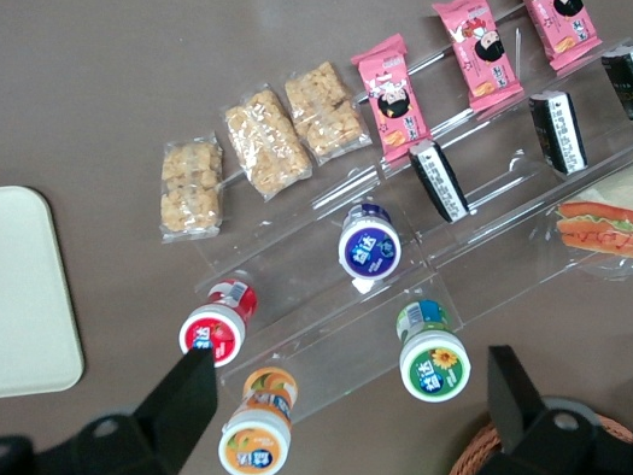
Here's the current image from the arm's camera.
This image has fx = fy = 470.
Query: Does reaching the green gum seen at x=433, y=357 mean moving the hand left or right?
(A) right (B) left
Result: A
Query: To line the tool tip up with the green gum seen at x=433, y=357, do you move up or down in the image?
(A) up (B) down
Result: B
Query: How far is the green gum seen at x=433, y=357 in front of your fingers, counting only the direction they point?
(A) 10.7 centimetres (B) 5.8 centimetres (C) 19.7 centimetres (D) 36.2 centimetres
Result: C
